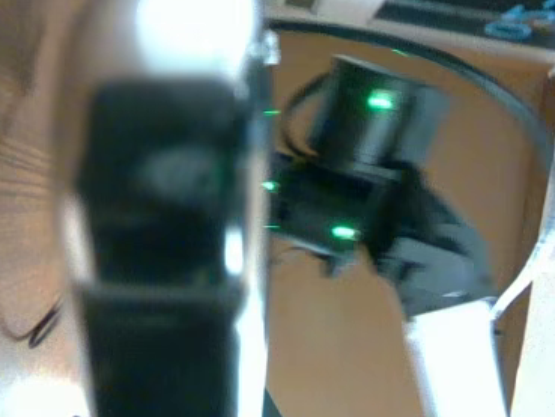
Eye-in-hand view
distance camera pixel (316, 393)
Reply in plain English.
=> From where the picture was taken, pixel (316, 393) is about 107.5 cm away.
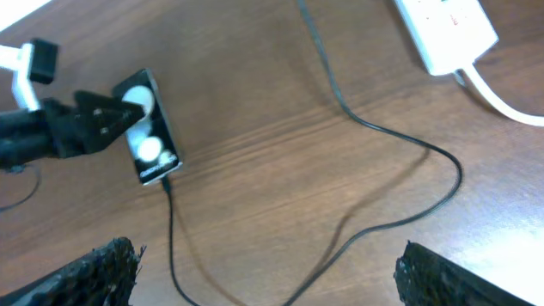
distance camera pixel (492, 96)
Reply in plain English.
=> From where the picture was taken, pixel (492, 96) is about 28.6 cm away.
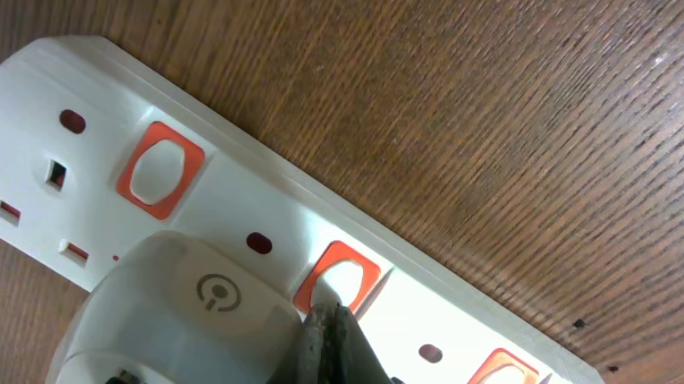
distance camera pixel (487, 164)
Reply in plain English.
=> From where the picture was taken, pixel (487, 164) is about 10.4 cm away.
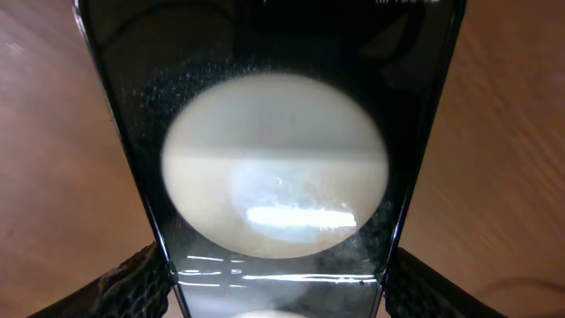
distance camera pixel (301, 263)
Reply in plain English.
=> From where the picture was taken, pixel (301, 263) is about 8.8 cm away.
